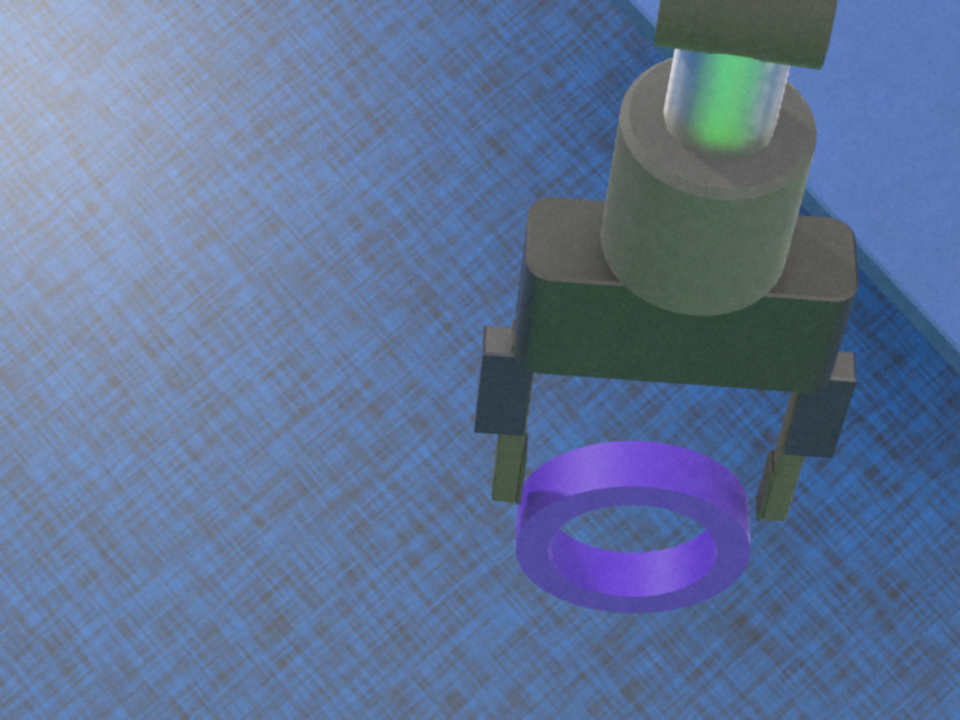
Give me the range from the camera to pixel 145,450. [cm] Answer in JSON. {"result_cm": 195.2}
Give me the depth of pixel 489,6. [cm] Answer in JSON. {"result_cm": 204.3}
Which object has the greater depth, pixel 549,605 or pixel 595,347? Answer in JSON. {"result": "pixel 549,605"}
